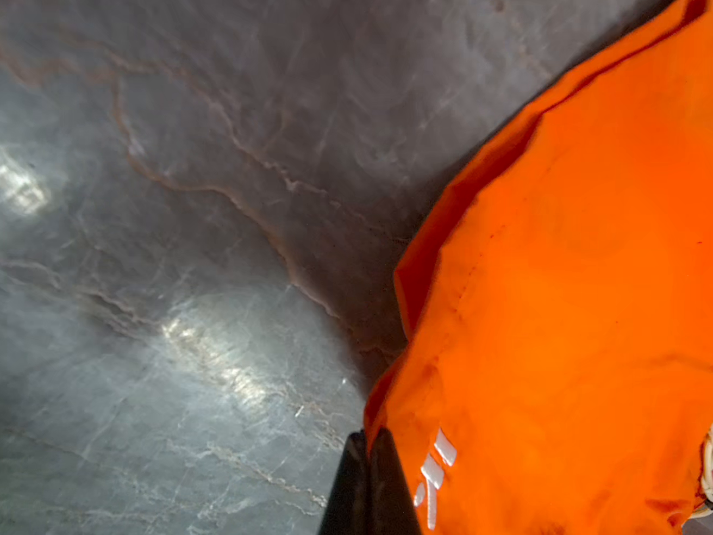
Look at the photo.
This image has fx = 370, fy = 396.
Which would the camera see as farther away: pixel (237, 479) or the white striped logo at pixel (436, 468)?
white striped logo at pixel (436, 468)

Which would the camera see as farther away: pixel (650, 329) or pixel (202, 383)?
pixel (650, 329)

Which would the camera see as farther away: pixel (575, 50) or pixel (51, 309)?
pixel (575, 50)

